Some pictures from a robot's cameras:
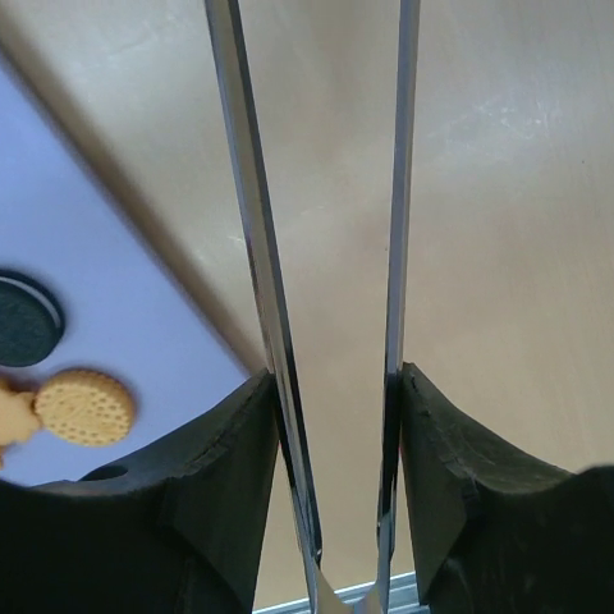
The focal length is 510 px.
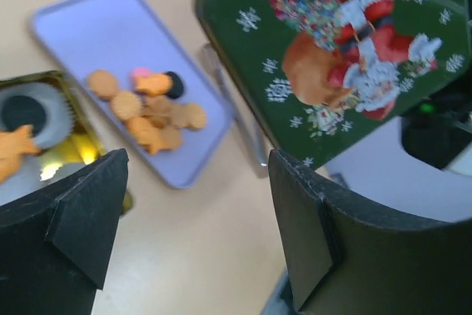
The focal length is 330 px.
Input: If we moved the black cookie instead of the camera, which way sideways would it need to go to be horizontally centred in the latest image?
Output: right
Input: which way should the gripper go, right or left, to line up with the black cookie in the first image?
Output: left
